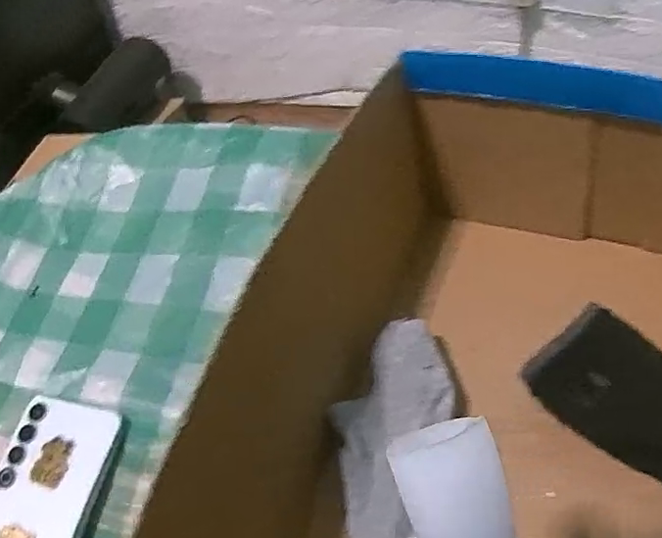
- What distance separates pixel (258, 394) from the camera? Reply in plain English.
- The distance from the camera to pixel (258, 394) comes out to 20.6 centimeters.
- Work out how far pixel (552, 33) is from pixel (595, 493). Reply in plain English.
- The actual distance between pixel (552, 33) and pixel (595, 493) is close to 73.3 centimeters.
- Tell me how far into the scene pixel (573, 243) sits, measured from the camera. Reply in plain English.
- Looking through the camera, pixel (573, 243) is about 31.8 centimeters away.
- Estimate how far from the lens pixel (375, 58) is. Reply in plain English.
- Pixel (375, 58) appears at a camera distance of 92.6 centimeters.
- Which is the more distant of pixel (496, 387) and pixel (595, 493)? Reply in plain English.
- Seen from the camera, of pixel (496, 387) and pixel (595, 493) the further one is pixel (496, 387).
